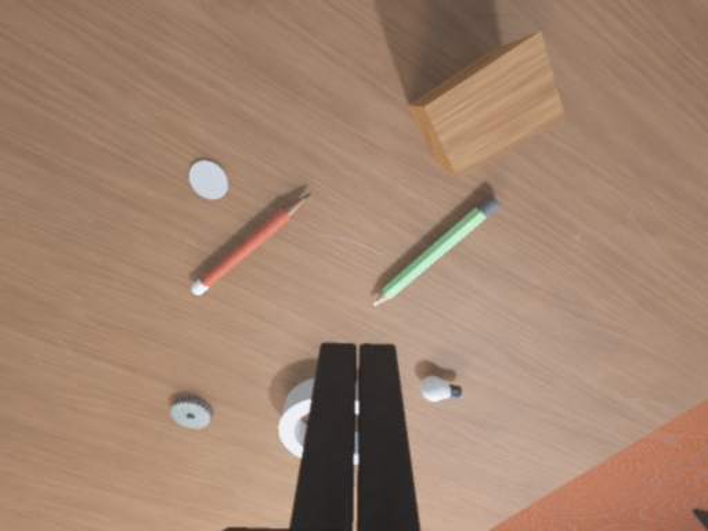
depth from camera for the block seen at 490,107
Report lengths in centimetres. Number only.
13.6
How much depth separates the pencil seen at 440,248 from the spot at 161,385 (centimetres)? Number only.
8.7
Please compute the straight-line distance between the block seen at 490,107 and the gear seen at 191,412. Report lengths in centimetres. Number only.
35.5
